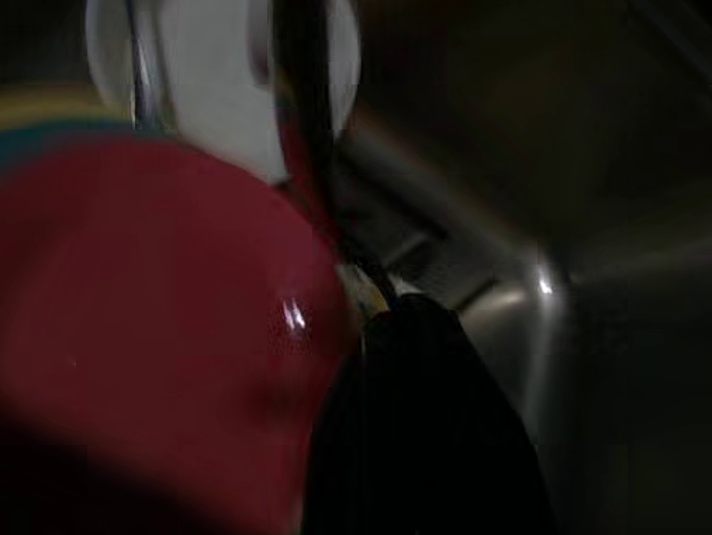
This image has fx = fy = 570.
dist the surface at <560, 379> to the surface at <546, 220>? Approx. 11.5 centimeters
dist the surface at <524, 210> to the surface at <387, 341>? Approx. 35.1 centimeters
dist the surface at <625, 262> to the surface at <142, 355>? Approx. 32.7 centimeters
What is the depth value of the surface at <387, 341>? Approx. 9.5 centimeters
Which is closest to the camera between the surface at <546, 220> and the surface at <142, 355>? The surface at <142, 355>
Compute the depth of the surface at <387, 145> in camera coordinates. Approx. 41.1 centimeters
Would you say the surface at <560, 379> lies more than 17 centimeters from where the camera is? Yes
